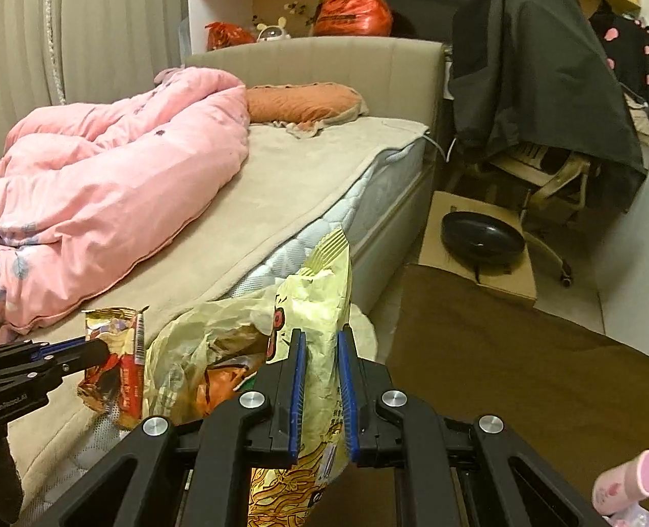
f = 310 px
Depth of point (128, 258) from the viewer (cm)? -> 38.1
In this picture, how far from the camera is point (314, 85) (cm)? -> 114.4
is point (504, 211) further away than 40 cm from cam
Return a boolean. -> true
Depth to point (218, 108), please. Report lengths in cm. -> 72.8
